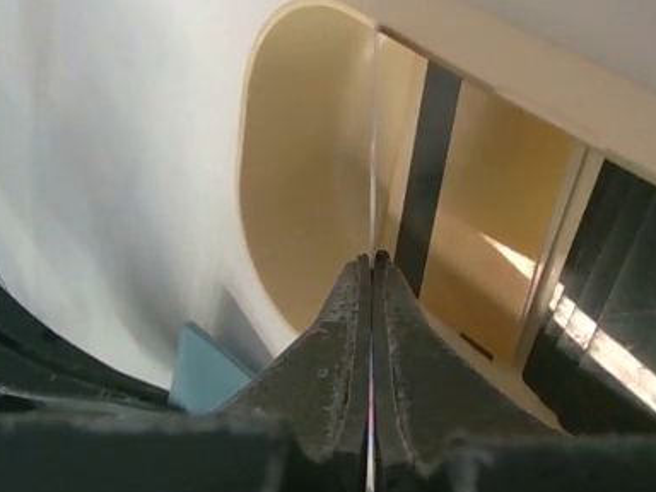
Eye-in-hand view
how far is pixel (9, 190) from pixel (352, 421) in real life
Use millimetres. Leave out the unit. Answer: 554
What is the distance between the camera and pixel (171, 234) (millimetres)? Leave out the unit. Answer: 373
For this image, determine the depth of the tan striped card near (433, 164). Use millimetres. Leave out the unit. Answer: 207
